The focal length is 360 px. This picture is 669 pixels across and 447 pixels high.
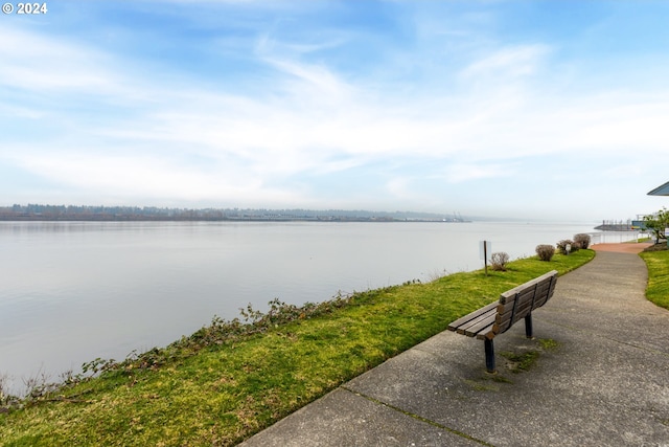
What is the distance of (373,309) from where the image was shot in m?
7.22

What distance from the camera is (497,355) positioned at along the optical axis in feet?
15.2

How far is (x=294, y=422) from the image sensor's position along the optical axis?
3227 mm

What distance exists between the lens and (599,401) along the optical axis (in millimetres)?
3496

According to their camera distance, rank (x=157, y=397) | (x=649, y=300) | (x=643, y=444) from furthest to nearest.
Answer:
(x=649, y=300) → (x=157, y=397) → (x=643, y=444)

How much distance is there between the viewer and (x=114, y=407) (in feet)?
11.3

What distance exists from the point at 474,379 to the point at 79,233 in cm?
7693

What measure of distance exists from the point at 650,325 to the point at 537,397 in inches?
158

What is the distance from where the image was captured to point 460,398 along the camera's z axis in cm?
355

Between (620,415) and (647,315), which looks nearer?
(620,415)

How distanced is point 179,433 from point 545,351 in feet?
14.8

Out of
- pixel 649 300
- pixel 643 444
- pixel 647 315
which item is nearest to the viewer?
pixel 643 444

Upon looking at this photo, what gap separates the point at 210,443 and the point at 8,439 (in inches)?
68.7

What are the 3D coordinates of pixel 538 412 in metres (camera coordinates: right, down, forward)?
(1.89, 1.75, 3.30)

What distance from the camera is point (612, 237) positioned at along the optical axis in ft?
130

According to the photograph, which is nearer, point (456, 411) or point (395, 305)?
point (456, 411)

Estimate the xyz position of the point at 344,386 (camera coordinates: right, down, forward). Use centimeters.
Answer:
(11, 178, 389)

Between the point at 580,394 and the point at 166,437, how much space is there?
3985mm

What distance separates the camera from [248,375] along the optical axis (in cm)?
414

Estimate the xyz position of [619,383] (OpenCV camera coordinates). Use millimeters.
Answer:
(3076, 1727, 3852)

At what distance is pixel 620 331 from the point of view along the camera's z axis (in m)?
5.61

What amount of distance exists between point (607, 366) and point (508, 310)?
156cm

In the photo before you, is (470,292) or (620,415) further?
(470,292)
